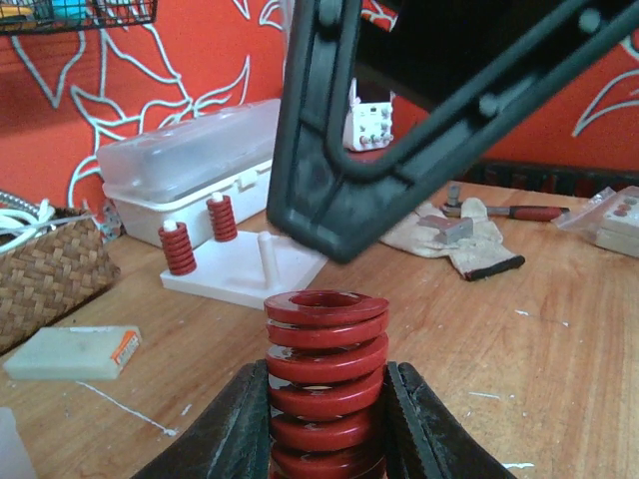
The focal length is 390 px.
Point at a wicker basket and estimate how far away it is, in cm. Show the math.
Location: (52, 273)
Edges: (21, 245), (63, 313)
Apparent size = √((63 - 21)² + (313 - 245)²) = 80 px
Real size ≈ 7.8 cm
Depth = focal length × real size / apparent size = 390 × 7.8 / 80 = 38.0 cm
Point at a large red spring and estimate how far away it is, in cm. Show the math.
Location: (326, 356)
Edges: (270, 384), (381, 384)
Apparent size = 381 - 270 = 111 px
Real size ≈ 2.5 cm
Depth = focal length × real size / apparent size = 390 × 2.5 / 111 = 8.8 cm
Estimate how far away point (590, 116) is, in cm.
57.0
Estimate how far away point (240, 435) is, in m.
0.065
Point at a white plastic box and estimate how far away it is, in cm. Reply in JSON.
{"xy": [163, 174], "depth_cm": 45.7}
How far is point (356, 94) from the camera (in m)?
0.636
